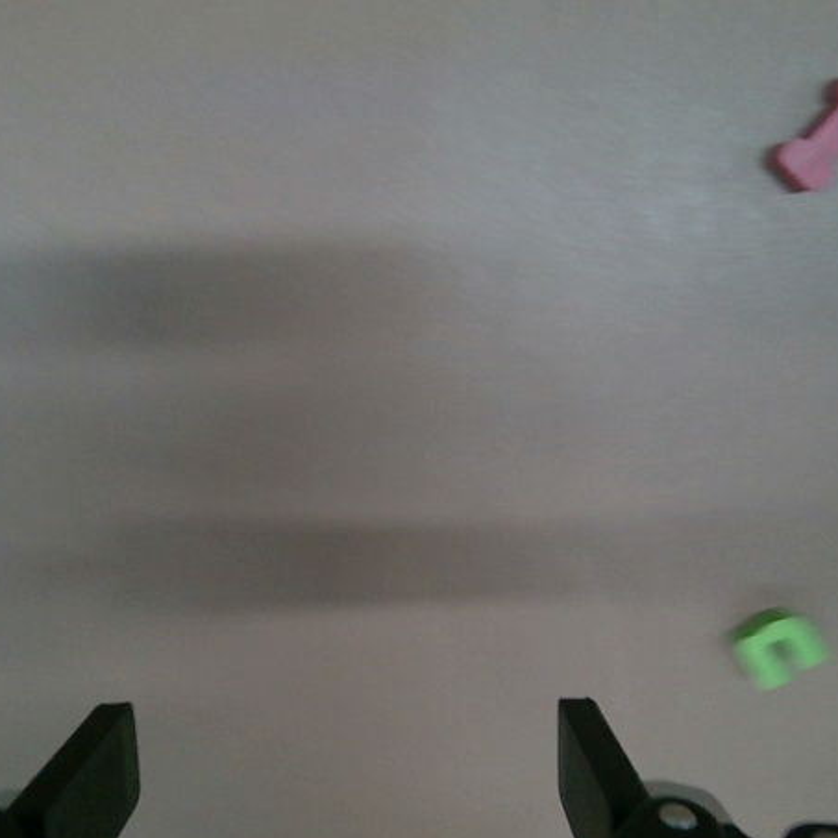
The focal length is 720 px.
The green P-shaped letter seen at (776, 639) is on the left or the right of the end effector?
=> Right.
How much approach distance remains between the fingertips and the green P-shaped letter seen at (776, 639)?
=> 0.080 m.
